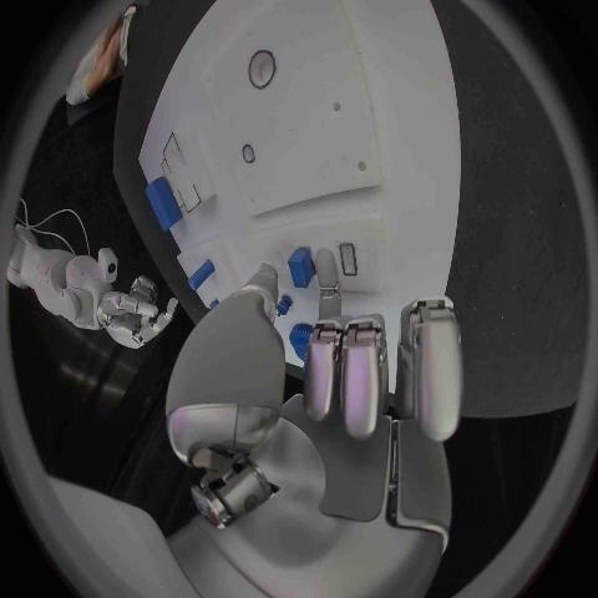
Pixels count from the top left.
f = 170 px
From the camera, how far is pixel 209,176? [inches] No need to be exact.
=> The depth is 5 in.
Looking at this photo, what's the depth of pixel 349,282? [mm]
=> About 134 mm.
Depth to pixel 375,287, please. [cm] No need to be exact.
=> It's 13 cm away.
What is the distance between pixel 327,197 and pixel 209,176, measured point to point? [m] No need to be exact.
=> Around 0.12 m, point to point.
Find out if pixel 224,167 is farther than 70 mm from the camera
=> yep
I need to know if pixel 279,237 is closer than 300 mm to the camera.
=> yep
